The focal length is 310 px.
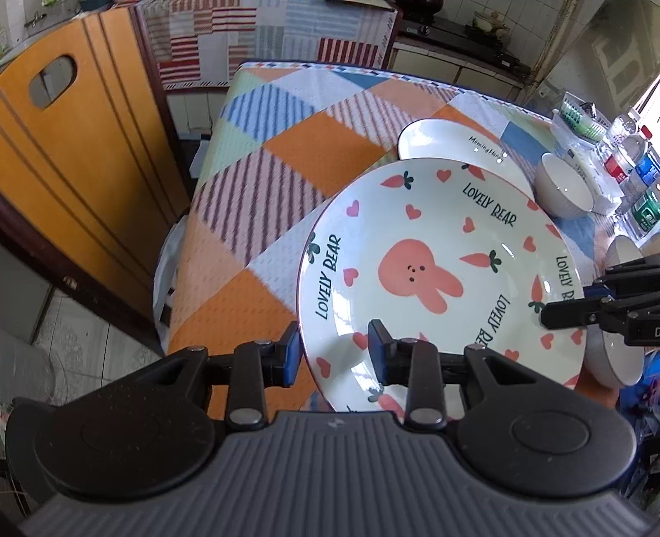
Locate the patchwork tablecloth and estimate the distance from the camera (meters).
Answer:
[289, 165], 0.356 meters

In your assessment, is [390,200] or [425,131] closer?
[390,200]

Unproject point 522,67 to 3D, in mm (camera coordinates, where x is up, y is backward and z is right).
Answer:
(927, -1104, 937)

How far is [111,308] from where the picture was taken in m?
0.35

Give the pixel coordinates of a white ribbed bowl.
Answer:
(565, 190)

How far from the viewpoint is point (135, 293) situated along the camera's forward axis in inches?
17.21

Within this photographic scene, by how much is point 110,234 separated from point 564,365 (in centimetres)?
54.6

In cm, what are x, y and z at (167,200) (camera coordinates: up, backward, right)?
(10.9, -54.9, -33.3)

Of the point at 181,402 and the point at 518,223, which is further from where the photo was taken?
the point at 518,223

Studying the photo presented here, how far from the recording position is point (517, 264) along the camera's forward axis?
0.602 ft

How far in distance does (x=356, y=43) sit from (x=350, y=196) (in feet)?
4.00

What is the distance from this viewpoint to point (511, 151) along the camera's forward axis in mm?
469

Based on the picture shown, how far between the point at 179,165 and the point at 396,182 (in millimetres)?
524

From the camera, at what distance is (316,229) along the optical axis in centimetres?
16.4

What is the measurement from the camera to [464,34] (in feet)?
3.63

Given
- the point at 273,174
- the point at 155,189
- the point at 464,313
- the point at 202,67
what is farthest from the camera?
the point at 202,67

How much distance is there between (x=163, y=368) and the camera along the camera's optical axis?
7.9cm

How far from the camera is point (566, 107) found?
0.50 m

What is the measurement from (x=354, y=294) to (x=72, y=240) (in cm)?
35.7
